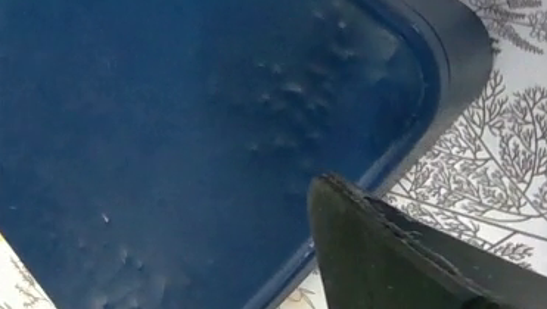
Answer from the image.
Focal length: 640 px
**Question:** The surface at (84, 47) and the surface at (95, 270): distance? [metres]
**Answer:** 0.087 m.

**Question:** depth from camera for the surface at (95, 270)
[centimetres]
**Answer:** 24.4 cm.

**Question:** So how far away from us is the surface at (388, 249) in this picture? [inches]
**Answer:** 4.2 in.

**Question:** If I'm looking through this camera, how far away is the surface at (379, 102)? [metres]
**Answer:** 0.174 m.

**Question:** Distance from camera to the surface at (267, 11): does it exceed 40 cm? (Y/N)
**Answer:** N.

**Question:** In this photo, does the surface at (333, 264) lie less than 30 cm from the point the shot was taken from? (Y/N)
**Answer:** Y.

